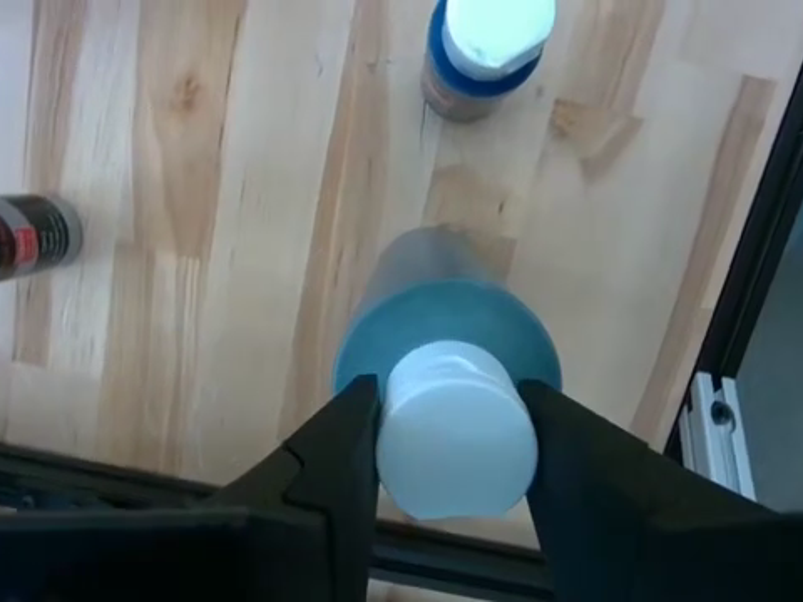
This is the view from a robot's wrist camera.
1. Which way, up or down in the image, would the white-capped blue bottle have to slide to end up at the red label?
up
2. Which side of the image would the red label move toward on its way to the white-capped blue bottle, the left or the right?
right
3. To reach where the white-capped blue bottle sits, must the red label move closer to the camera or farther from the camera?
closer
